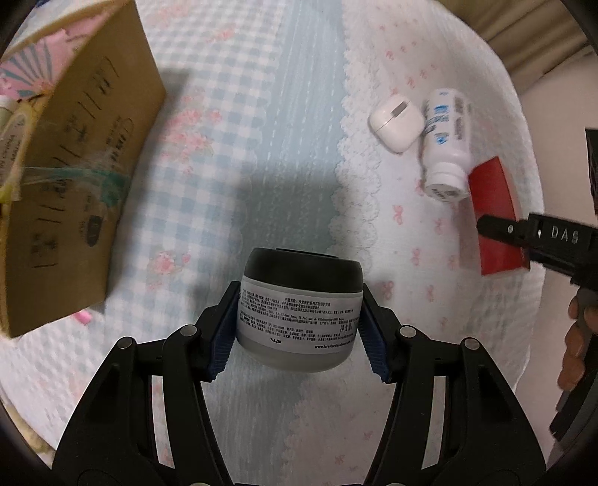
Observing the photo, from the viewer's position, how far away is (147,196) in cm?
13.1

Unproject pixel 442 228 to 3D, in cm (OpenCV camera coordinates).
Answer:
(13.0, -0.1, 18.1)

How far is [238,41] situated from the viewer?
14.9 cm

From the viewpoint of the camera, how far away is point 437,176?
157mm

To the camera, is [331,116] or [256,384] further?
[331,116]

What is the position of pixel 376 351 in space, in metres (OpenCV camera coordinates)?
(0.030, 0.046, 0.076)

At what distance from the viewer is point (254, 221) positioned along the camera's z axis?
14.7 centimetres

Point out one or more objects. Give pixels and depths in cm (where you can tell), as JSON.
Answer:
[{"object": "checked blue quilt", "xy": [261, 131], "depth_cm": 15.1}, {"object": "open cardboard box", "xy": [71, 179]}, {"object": "white bottle", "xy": [446, 142], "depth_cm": 15.0}, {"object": "black lid", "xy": [302, 270], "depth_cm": 8.1}, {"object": "white earbud case", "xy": [395, 119], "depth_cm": 16.0}, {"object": "red box", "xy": [493, 192], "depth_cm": 13.7}]

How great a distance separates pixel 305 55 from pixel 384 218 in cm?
15.8

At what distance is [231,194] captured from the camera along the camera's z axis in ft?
0.474

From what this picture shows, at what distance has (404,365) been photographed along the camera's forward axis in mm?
62

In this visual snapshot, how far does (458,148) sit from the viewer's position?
0.146 m

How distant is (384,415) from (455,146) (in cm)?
24.4

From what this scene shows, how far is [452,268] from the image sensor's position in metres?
0.181

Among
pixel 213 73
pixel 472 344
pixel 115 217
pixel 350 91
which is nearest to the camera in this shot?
pixel 472 344

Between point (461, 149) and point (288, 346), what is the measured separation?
0.186 meters

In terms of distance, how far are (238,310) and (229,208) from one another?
0.239 ft

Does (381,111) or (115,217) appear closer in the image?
(115,217)
